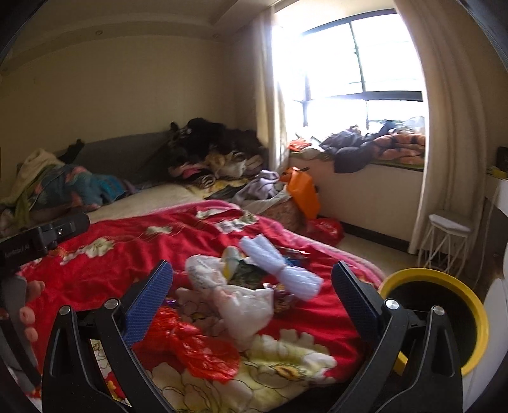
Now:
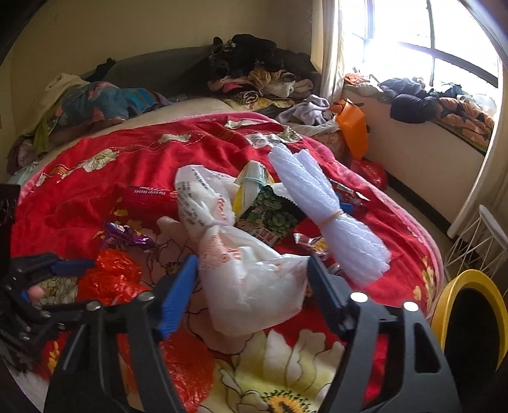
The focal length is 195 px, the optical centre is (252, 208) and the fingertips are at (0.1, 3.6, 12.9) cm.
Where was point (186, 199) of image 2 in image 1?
[196, 276]
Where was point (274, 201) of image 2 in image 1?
[247, 268]
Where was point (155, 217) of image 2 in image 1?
[173, 289]
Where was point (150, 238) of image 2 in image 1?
[176, 300]
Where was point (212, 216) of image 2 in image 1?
[214, 281]
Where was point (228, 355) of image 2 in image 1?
[243, 352]
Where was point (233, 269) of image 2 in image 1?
[233, 301]
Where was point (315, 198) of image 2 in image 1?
[268, 262]
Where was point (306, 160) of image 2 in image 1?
[261, 241]
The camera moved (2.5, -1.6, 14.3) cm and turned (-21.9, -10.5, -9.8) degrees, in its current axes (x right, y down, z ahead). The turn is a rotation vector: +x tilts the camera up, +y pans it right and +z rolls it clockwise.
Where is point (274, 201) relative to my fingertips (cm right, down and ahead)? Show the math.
In image 1: (247, 268)
Lens distortion: small
Without the rotation = (247, 268) rotated by (21.9, 10.5, 9.8) degrees = (279, 193)
Shift in y = 193 - 201 = -8 px, too small to triangulate
Estimated depth ≈ 19.1 cm
Right of the camera = (x - centre x) × depth / focal length = (274 - 252) × 19.1 / 195 = 2.2 cm
Down from the camera = (y - centre y) × depth / focal length = (201 - 208) × 19.1 / 195 = -0.7 cm
From the fingertips = (right, down, depth) - fingertips = (2.2, -0.7, 19.1) - (0.1, 3.6, 12.9) = (2.1, -4.3, 6.2) cm
Would closing now pinch that exact spot? no
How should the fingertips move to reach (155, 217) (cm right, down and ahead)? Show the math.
In image 1: (173, 289)
Lens distortion: too large to triangulate
Estimated depth ≈ 21.3 cm
Right of the camera ≈ -11.6 cm
Down from the camera ≈ 1.0 cm
From the fingertips = (right, down, depth) - fingertips = (-11.6, 1.0, 21.3) - (0.1, 3.6, 12.9) = (-11.7, -2.6, 8.4) cm
Would closing now pinch that exact spot? no
